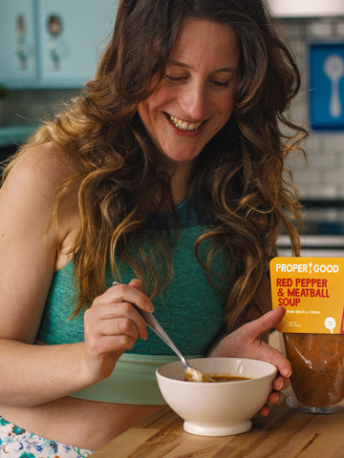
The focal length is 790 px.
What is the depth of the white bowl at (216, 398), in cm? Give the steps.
Opposite edges: (155, 373), (276, 373)
Real size ≈ 17.1 cm
Size in the image = 276 − 155 = 121 px
Depth = focal length × real size / size in the image = 790 × 17.1 / 121 = 111.6 cm
